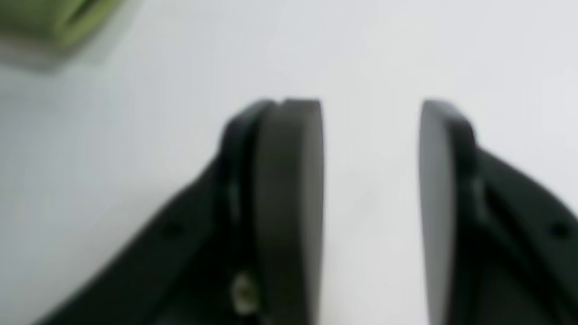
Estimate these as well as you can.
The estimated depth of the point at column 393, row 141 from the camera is 16.5 centimetres.
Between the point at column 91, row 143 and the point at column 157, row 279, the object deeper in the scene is the point at column 91, row 143.
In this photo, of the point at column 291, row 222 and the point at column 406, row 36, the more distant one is the point at column 406, row 36.
